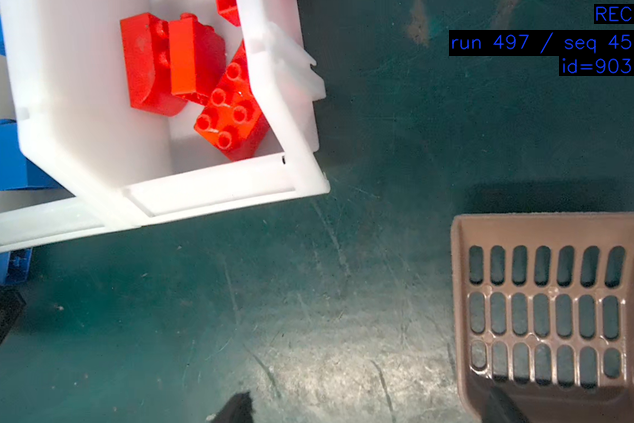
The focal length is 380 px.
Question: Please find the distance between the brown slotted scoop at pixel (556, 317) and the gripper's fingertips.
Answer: 146 mm

